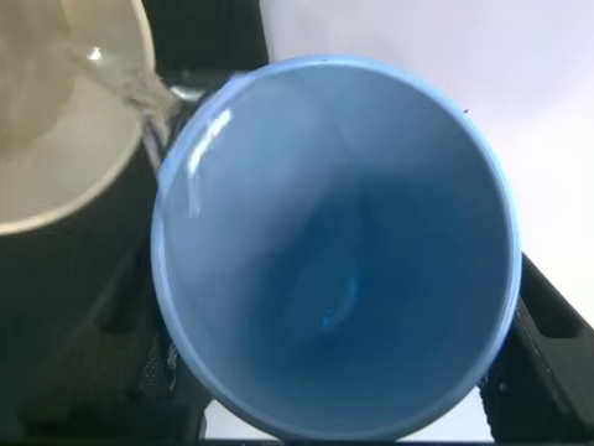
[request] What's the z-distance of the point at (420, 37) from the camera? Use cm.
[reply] The camera is 33 cm from the point at (420, 37).
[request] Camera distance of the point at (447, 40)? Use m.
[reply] The camera is 0.33 m from the point at (447, 40).
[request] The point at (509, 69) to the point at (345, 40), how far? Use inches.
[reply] It's about 6 in.
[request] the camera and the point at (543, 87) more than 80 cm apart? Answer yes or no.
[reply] no
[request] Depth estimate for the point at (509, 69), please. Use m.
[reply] 0.34 m.
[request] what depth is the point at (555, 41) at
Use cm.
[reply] Maybe 33 cm.
